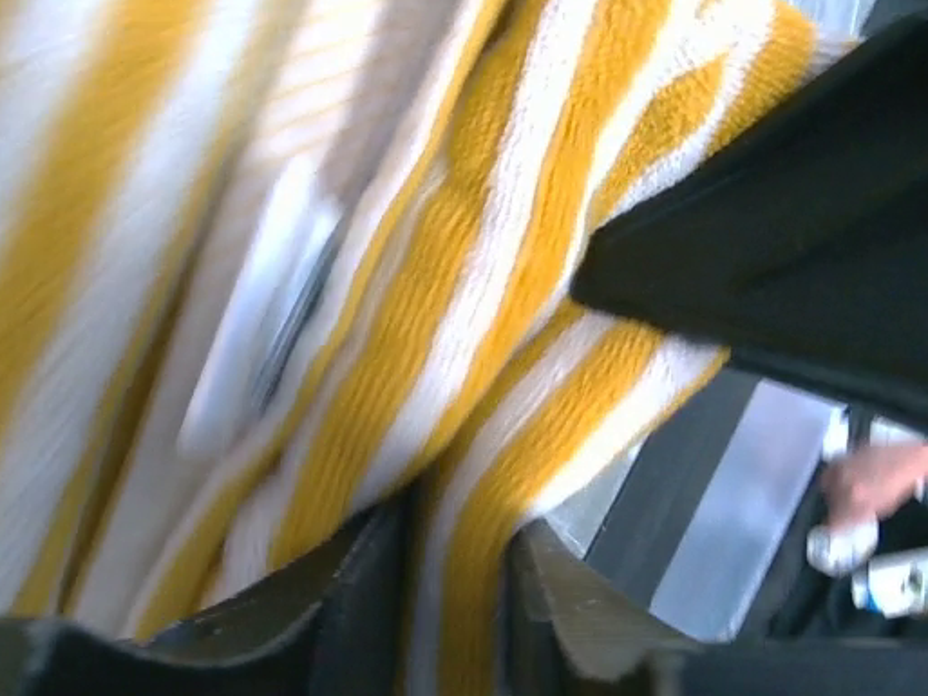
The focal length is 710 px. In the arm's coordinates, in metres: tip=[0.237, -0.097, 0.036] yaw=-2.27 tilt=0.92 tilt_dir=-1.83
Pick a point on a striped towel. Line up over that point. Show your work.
Striped towel: pixel (104, 132)
Going straight down, the gripper lands at: (350, 451)
Offset right in the picture: about -0.040 m
Offset up in the picture: about 0.076 m
Picture right, in the arm's axes = (cos(yaw), sin(yaw)) = (cos(-2.27), sin(-2.27)) = (-0.644, -0.765)
Picture up, in the arm's axes = (-sin(yaw), cos(yaw)) = (0.765, -0.644)
Move = offset right * picture right + offset up * picture up = -0.040 * (-0.644, -0.765) + 0.076 * (0.765, -0.644) = (0.084, -0.018) m
New position = tip + move = (0.237, -0.097) + (0.084, -0.018) = (0.321, -0.115) m
Distance to move = sqrt(0.084^2 + (-0.018)^2) = 0.086 m
Lined up before the move (within 0.02 m)? 0.086 >= 0.02, so no
